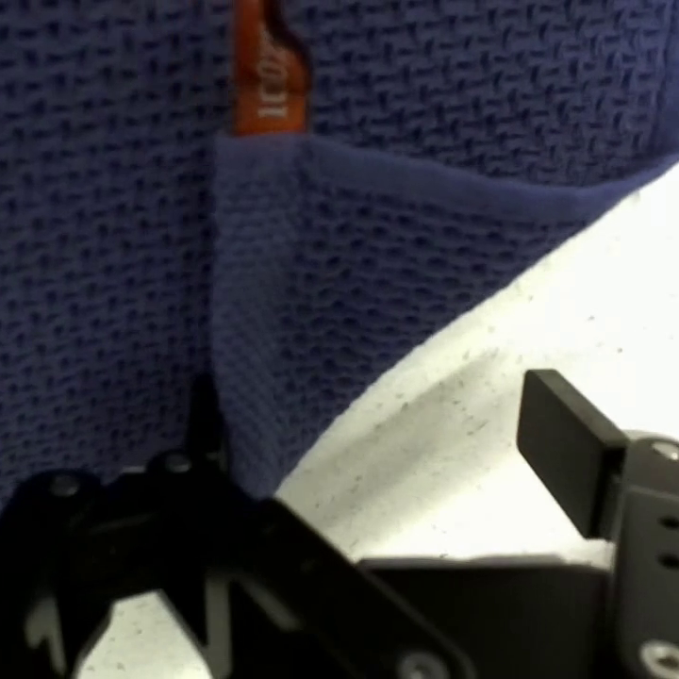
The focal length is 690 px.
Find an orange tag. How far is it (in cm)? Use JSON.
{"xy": [272, 90], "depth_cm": 11.6}
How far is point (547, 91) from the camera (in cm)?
12.5
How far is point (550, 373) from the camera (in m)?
0.155
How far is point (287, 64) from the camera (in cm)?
11.4
